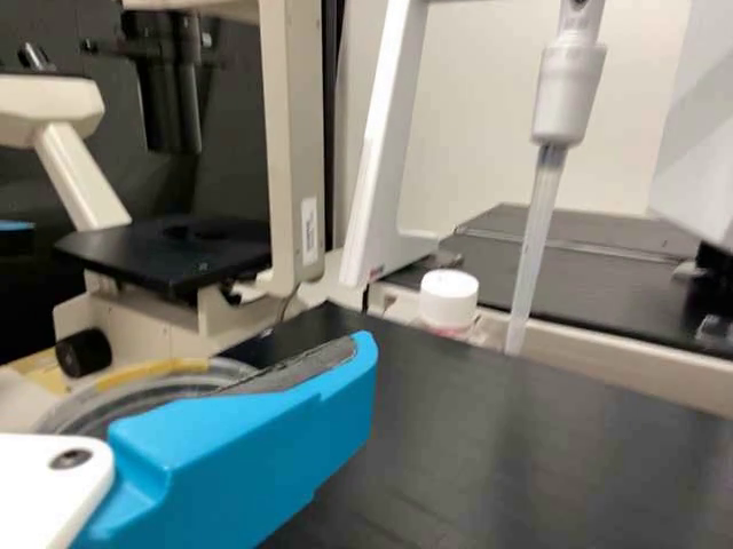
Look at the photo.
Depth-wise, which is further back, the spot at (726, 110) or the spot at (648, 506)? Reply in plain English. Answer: The spot at (726, 110), I'd say.
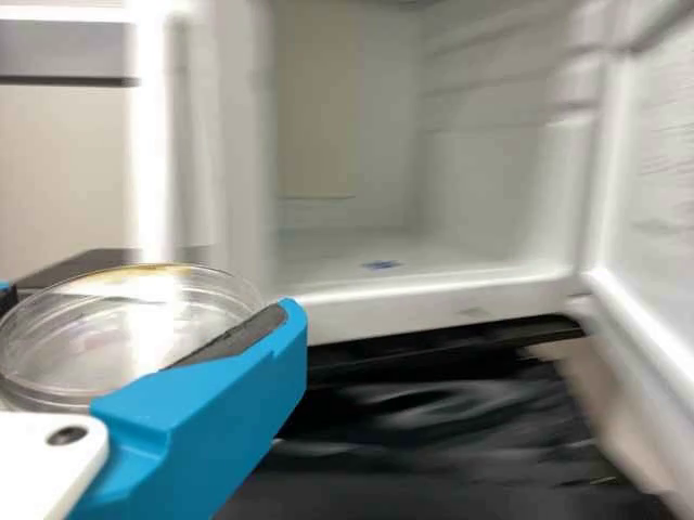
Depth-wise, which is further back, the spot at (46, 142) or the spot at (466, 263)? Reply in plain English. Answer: The spot at (46, 142), I'd say.
